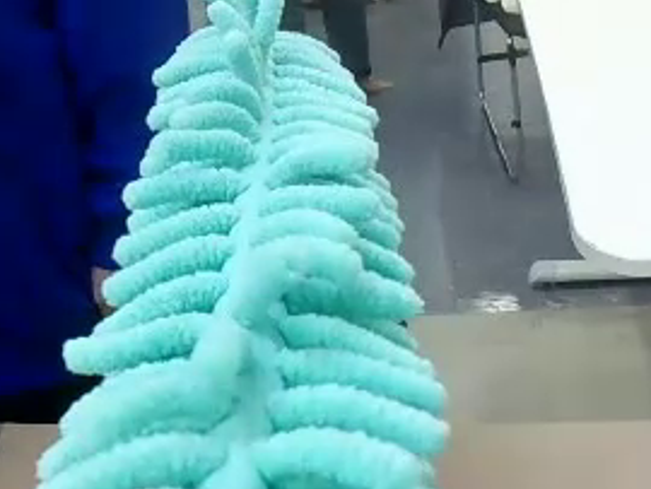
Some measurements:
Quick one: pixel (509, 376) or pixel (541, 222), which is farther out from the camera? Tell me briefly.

From the camera's viewpoint, the farther of pixel (541, 222) and pixel (509, 376) is pixel (541, 222).

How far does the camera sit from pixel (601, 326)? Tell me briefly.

Pixel (601, 326) is at a depth of 5.4 ft.

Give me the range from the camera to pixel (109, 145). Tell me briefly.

Pixel (109, 145) has a depth from the camera of 2.2 ft.

